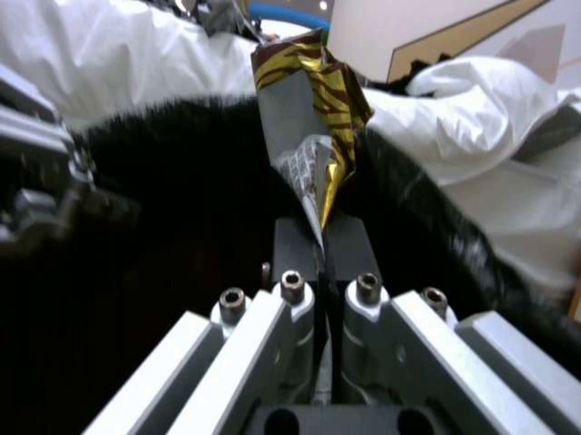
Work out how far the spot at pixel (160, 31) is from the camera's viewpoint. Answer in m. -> 0.498 m.
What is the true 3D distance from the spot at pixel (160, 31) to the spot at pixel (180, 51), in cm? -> 4.4 cm.
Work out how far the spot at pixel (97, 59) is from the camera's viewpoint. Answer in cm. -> 47.0 cm.
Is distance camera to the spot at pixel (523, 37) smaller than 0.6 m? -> No.
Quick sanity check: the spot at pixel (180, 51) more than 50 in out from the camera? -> No.
